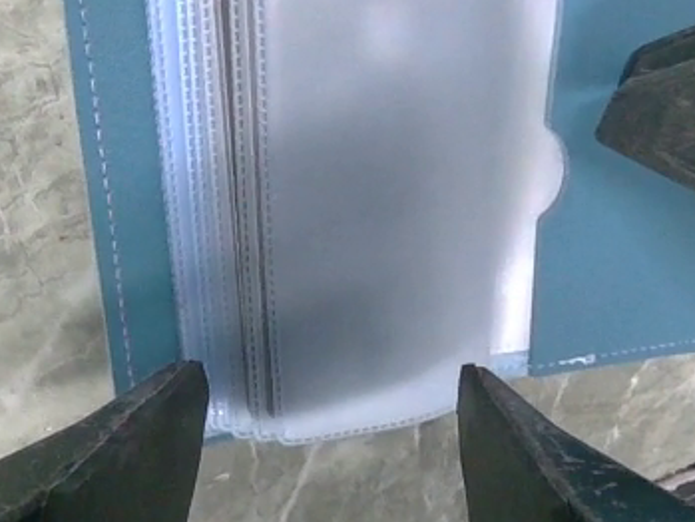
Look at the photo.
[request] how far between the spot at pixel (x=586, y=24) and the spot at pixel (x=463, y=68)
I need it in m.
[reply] Approx. 0.035 m
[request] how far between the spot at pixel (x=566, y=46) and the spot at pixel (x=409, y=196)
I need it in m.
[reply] Approx. 0.050 m
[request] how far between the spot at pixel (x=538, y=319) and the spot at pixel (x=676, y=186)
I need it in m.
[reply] Approx. 0.049 m
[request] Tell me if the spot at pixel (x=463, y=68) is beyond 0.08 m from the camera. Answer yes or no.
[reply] Yes
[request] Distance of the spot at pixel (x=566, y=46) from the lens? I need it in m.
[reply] Approx. 0.176 m
